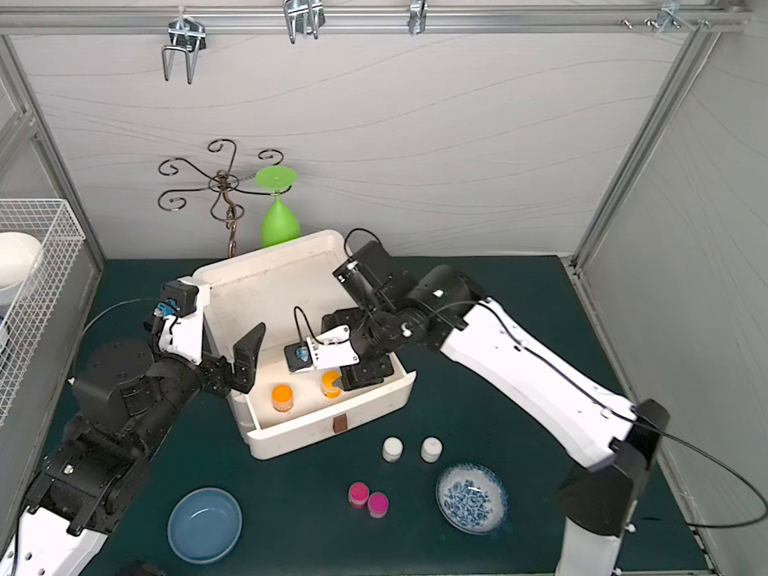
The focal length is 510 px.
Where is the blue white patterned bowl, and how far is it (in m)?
(473, 500), 0.860 m
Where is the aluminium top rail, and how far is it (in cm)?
(729, 16), 80.3 cm
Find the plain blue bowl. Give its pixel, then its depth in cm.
(207, 522), 80.6 cm
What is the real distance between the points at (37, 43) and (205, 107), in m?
0.296
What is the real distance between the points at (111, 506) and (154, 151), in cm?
76.1
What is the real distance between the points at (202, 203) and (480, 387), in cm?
56.5
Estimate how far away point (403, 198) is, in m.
1.165
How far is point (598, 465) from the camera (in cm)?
46.6
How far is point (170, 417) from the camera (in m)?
0.532
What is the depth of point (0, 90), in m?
0.905
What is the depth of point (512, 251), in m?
1.237
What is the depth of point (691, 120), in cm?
92.0
